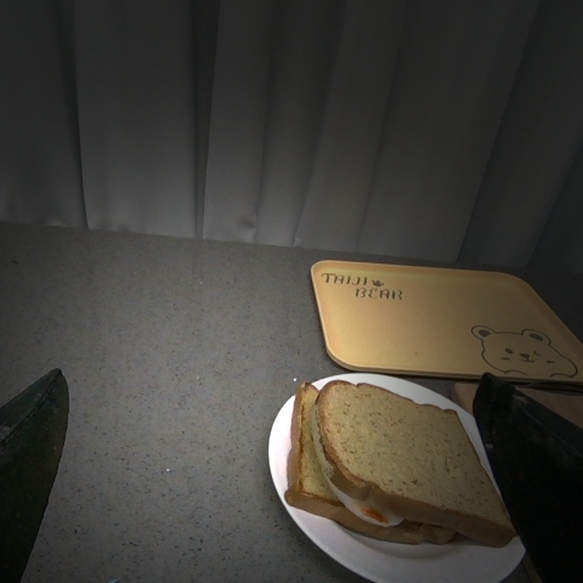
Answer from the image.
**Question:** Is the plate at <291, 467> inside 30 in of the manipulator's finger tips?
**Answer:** Yes.

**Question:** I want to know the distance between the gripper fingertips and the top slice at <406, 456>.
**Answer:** Around 11.4 in.

